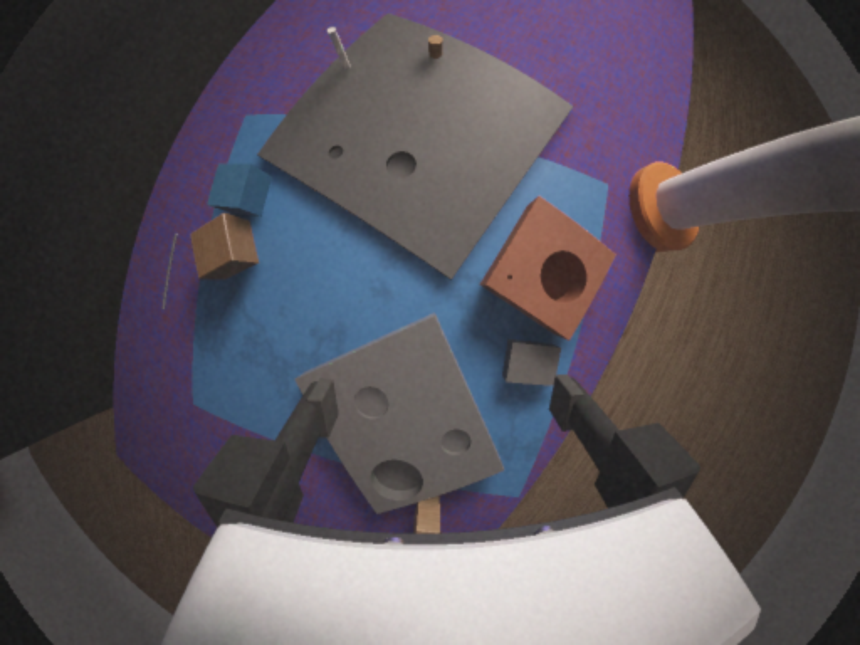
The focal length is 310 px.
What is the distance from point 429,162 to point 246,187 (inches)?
About 6.1 in

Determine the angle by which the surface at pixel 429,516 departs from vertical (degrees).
About 0°

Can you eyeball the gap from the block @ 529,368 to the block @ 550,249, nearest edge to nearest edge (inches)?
About 0.3 in

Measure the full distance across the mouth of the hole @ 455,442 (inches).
About 1.0 in

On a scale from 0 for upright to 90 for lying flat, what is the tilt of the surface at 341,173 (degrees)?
About 90°

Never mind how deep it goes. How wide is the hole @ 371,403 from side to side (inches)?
About 1.1 in

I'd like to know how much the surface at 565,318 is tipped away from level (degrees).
About 0°

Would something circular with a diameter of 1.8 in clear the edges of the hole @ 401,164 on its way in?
No

